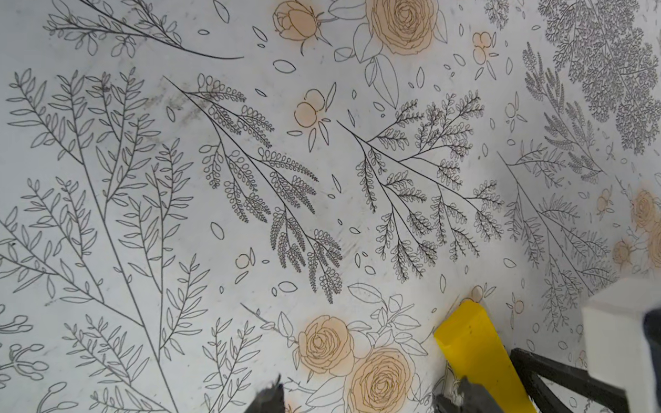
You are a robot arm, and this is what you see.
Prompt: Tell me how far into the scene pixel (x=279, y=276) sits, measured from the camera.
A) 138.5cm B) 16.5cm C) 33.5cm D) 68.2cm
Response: B

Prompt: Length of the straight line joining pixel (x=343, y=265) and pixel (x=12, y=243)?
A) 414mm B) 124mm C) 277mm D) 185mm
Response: B

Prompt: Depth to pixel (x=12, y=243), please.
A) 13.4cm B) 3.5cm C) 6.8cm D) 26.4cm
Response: A

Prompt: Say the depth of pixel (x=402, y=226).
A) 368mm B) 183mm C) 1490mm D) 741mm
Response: B

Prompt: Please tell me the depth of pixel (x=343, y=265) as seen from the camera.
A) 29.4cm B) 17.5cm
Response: B

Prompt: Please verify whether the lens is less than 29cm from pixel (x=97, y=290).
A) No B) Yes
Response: B

